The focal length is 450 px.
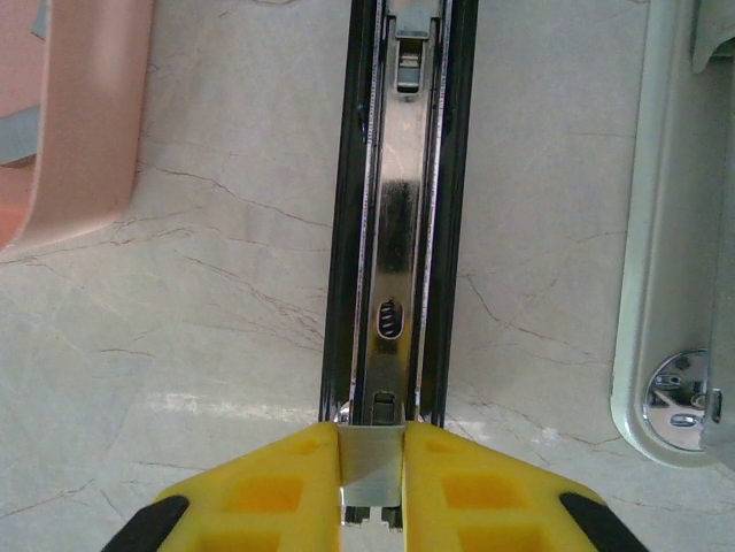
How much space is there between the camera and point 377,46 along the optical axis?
0.097 m

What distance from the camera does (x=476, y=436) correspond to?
0.134 m

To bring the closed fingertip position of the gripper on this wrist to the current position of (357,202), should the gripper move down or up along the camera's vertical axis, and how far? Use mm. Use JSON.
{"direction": "up", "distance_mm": 52}

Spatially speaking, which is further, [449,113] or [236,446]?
[236,446]

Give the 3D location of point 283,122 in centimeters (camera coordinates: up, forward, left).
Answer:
(4.4, 12.7, 2.2)

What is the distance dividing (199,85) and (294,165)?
0.035 m

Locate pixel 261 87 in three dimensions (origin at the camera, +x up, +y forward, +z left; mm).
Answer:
(53, 126, 28)

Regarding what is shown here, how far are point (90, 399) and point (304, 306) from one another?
0.079 metres

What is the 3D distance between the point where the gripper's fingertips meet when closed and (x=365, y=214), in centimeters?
4.9

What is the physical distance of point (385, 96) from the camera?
0.318 feet

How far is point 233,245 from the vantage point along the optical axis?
5.26 inches

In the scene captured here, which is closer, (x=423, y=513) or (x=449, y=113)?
(x=423, y=513)

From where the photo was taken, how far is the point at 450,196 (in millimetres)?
110

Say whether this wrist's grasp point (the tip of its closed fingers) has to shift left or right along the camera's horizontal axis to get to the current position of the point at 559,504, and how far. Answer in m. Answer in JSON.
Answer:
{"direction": "right", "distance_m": 0.025}

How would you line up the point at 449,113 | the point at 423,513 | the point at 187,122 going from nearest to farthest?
the point at 423,513 → the point at 449,113 → the point at 187,122

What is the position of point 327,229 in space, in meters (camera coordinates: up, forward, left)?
(0.014, 0.130, 0.010)

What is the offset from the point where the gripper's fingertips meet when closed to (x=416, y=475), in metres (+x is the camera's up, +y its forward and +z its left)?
(0.005, -0.024, -0.007)

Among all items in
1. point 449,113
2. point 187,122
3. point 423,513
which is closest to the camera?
point 423,513

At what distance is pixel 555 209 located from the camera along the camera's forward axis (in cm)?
12.3

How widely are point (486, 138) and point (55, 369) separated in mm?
152

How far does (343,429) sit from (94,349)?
10.1 cm

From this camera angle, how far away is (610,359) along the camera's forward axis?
5.02 inches

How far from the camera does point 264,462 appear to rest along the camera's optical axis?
0.240 feet

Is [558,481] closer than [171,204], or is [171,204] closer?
[558,481]

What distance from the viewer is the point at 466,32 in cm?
11.3

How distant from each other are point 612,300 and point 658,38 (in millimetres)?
68

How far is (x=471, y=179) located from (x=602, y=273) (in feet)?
0.146
